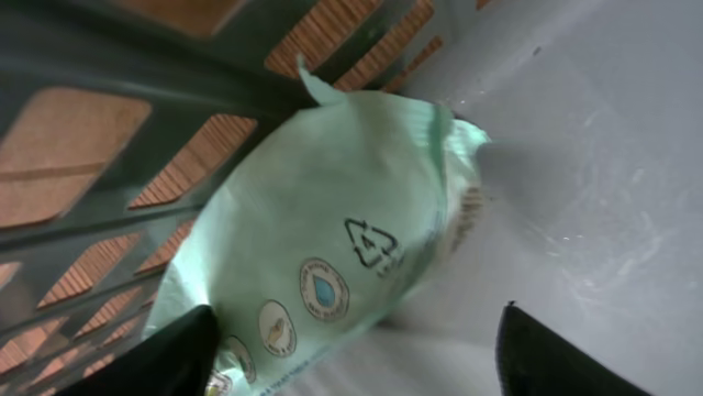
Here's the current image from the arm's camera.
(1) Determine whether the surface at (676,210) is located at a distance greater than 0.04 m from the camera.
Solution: Yes
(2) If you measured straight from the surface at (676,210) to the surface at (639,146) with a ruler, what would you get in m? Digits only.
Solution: 0.023
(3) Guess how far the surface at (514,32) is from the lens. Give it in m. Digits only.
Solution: 0.105
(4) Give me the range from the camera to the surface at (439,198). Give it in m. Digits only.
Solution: 0.089
